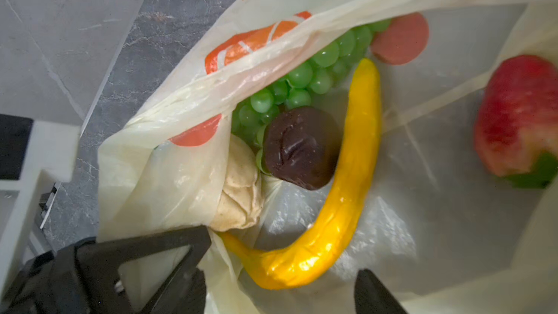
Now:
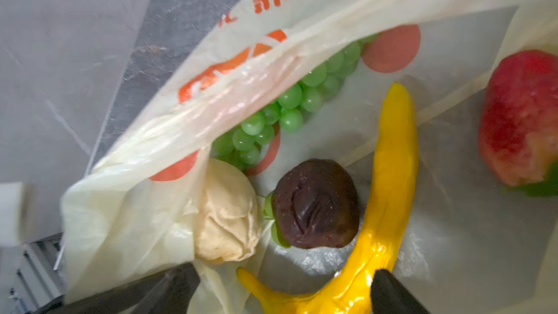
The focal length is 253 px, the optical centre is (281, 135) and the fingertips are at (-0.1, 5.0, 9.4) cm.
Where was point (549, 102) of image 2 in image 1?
[542, 102]
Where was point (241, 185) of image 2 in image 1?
[247, 157]
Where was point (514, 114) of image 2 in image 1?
[510, 110]
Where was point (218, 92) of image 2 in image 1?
[243, 60]
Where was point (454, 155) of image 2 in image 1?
[449, 148]
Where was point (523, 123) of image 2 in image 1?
[517, 118]
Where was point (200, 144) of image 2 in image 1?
[224, 108]
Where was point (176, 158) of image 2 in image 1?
[202, 118]
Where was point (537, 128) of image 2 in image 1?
[529, 124]
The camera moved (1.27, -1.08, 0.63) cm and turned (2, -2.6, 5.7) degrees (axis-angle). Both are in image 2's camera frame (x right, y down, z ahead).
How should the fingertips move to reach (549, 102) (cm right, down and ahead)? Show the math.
Match in image 1: (542, 102)
Lens distortion: small
With the camera's turn undone = (542, 102) rotated by (-2, 2.6, -5.7) degrees = (561, 82)
Disparity in y = 82 − 102 = -20 px
Pixels from centre = 82 − 135 = -53 px
Depth = (focal length × move down − pixels from centre × move ahead) / disparity = (253 × (-1.08) − (-53) × 0.63) / (-20) = (-273.24 − (-33.39)) / (-20) = -239.85 / (-20) = 12.0 cm
Right of the camera ≈ 12.8 cm
Down from the camera ≈ -1.4 cm
Offset = (right, down, depth) − fingertips = (12.8, -1.4, 12.0) − (-0.1, 5.0, 9.4) = (12.9, -6.4, 2.6) cm
Between the fingers? no
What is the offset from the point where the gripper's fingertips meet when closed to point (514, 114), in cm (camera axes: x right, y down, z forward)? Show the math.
Match in image 1: (510, 110)
Lens distortion: small
With the camera's turn undone = (510, 110) rotated by (-2, 2.6, -5.7) degrees = (527, 94)
Disparity in y = 94 − 114 = -20 px
Pixels from centre = 94 − 135 = -41 px
Depth = (focal length × move down − pixels from centre × move ahead) / disparity = (253 × (-1.08) − (-41) × 0.63) / (-20) = (-273.24 − (-25.83)) / (-20) = -247.41 / (-20) = 12.4 cm
Right of the camera = (x − centre x) × depth / focal length = (514 − 281) × 12.4 / 253 = 11.4 cm
Down from the camera = (y − centre y) × depth / focal length = (114 − 135) × 12.4 / 253 = -1.0 cm
Offset = (right, down, depth) − fingertips = (11.4, -1.0, 12.4) − (-0.1, 5.0, 9.4) = (11.5, -6.0, 3.0) cm
Between the fingers? no
